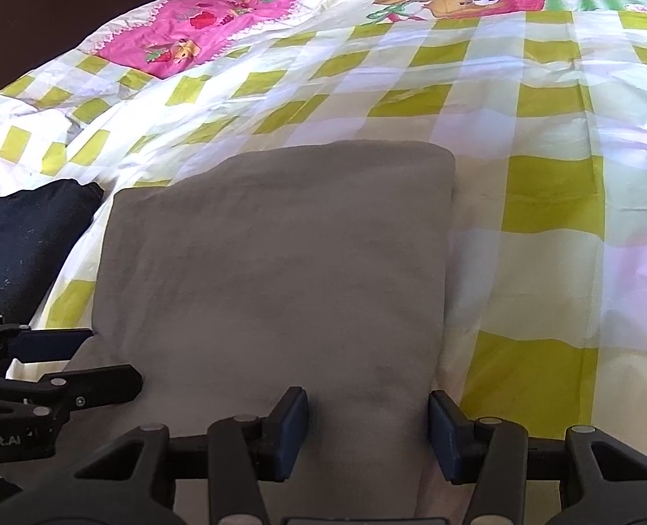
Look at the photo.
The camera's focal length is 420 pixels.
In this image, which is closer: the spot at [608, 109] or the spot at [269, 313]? spot at [269, 313]
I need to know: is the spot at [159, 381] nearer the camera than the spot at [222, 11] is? yes
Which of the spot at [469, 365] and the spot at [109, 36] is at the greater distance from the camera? spot at [109, 36]
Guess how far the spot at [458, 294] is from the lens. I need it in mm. 170
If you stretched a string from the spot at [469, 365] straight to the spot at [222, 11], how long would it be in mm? 933
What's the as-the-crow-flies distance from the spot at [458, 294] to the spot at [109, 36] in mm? 873
